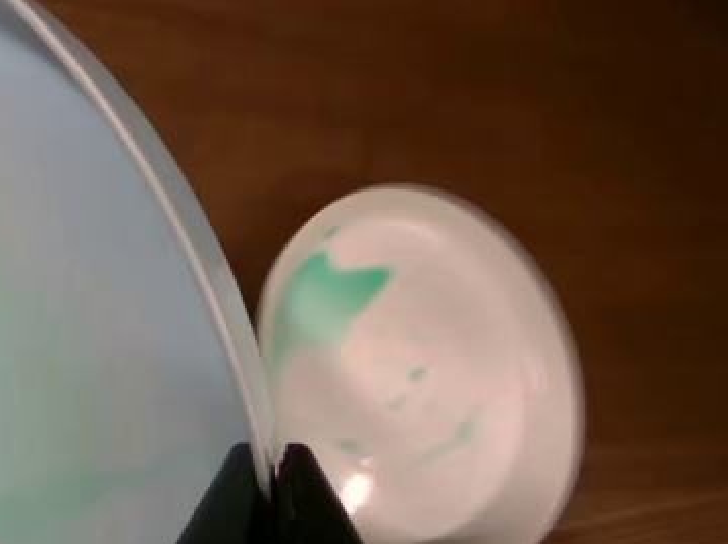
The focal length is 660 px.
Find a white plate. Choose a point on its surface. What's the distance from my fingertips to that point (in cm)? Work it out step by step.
Where the fingertips would meet: at (268, 474), depth ≈ 9.5 cm
White plate: at (412, 337), depth ≈ 33.9 cm
Forward = object depth − fingertip depth = 33.9 − 9.5 = 24.4 cm
Right of the fingertips ≈ 7.4 cm
Down from the fingertips ≈ 1.9 cm
Distance = √(forward² + right² + down²) = √(24.4² + 7.4² + 1.9²) = 25.6 cm
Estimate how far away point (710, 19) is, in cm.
58.1
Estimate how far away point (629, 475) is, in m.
0.369
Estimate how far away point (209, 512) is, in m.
0.070
